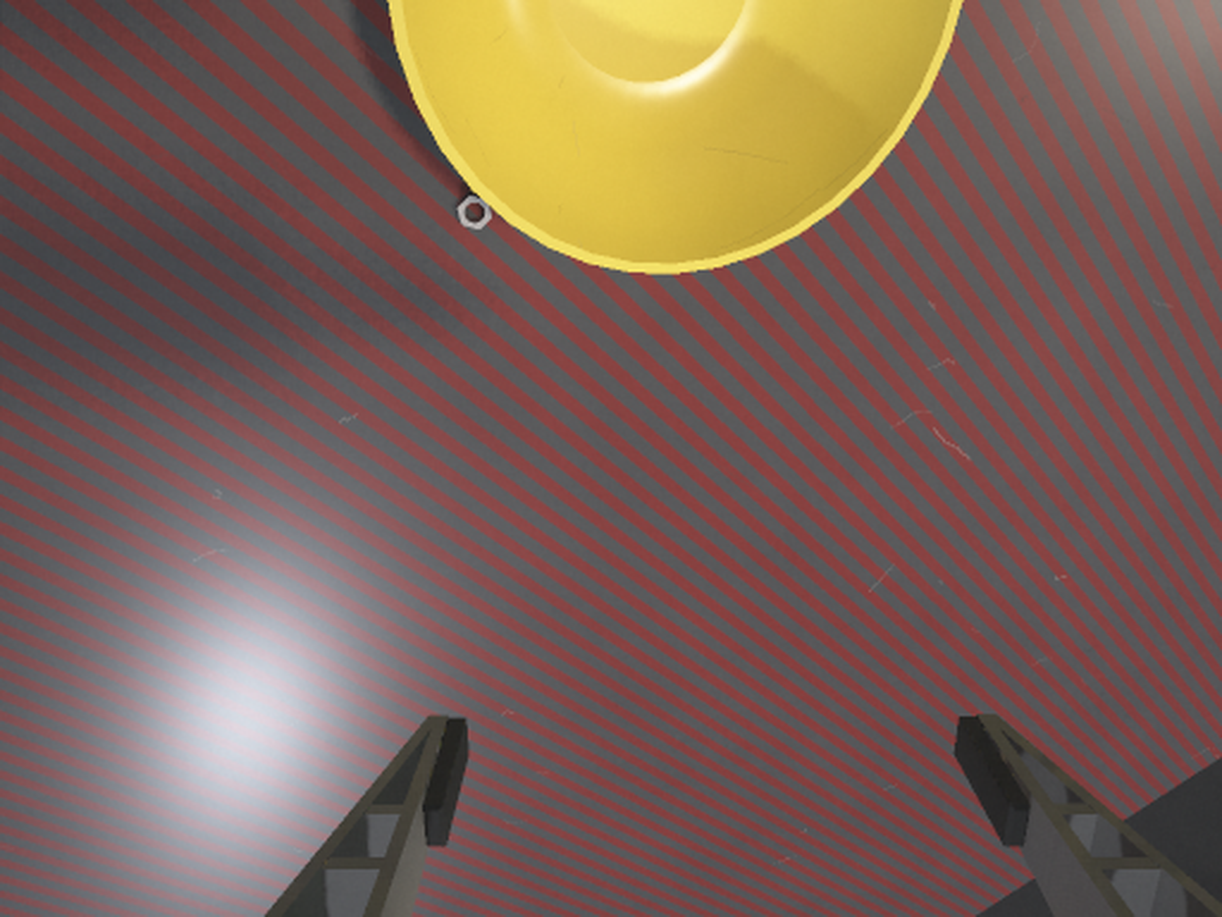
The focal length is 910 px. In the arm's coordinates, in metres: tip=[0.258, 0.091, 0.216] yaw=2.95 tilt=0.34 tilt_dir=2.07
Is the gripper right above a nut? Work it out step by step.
Nut: at (473, 220)
Where the gripper would land: (508, 207)
Error right in the picture ≈ -0.011 m
Error up in the picture ≈ -0.002 m
Picture right, in the arm's axes = (cos(yaw), sin(yaw)) = (cos(2.95), sin(2.95)) = (-0.982, 0.190)
Picture up, in the arm's axes = (-sin(yaw), cos(yaw)) = (-0.190, -0.982)
Move = error right × picture right + error up × picture up = -0.011 × (-0.982, 0.190) + (-0.002) × (-0.190, -0.982) = (0.011, 0.000) m
Goal = tip + move = (0.258, 0.091) + (0.011, 0.000) = (0.269, 0.091) m
Distance to move = √(0.011² + 0.000²) = 0.011 m
Lined up (within 0.02 m)? 0.011 < 0.02, so yes
